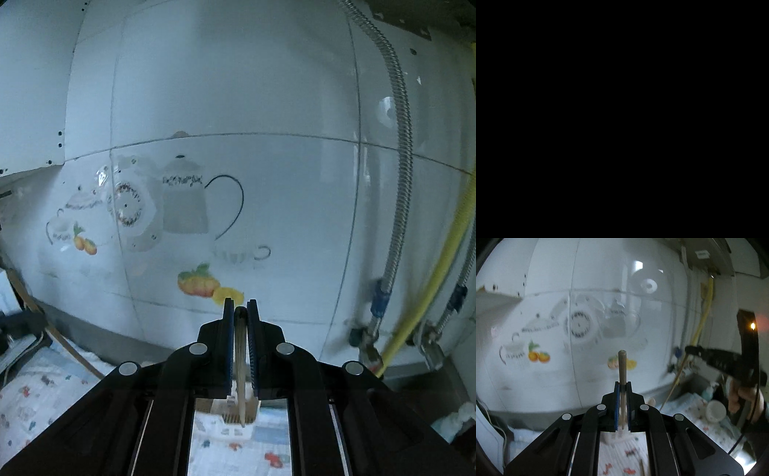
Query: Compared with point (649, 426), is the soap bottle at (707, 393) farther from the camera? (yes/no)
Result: yes
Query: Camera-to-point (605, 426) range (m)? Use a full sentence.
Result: Seen from the camera, point (605, 426) lies at a depth of 0.065 m.
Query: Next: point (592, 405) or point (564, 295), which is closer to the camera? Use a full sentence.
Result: The nearer to the camera, of point (592, 405) and point (564, 295), is point (564, 295).
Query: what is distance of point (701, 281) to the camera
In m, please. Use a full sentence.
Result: The range from the camera to point (701, 281) is 0.374 m.
